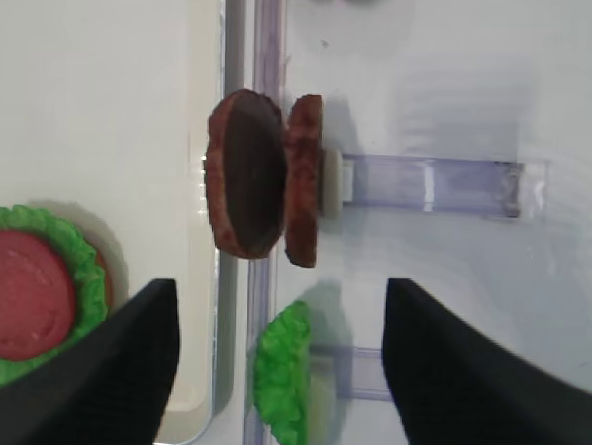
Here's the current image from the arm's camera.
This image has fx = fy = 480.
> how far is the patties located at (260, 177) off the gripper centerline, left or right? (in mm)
10 to the left
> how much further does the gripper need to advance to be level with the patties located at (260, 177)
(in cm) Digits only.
14.3
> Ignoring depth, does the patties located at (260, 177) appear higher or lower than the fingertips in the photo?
higher
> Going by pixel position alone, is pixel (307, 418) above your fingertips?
no
